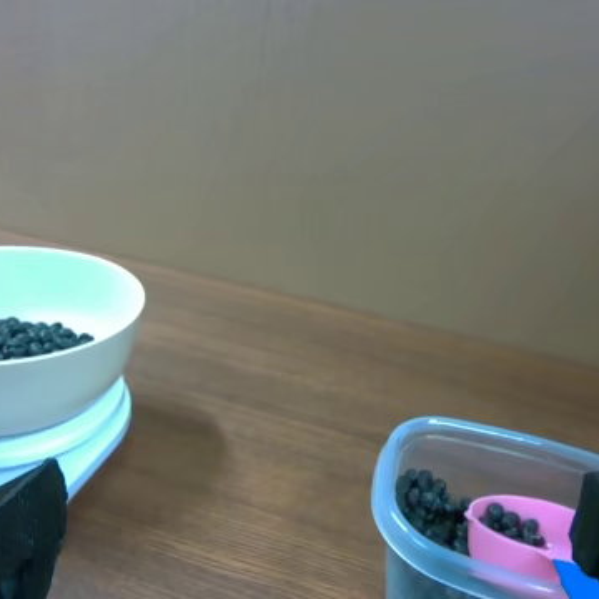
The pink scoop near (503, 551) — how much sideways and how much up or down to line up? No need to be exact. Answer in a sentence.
To point right at the pink scoop near (503, 551), I need to shift 85 mm right and 152 mm down.
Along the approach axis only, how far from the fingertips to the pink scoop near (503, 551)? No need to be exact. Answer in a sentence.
The axial distance from the jaws to the pink scoop near (503, 551) is 118 mm.
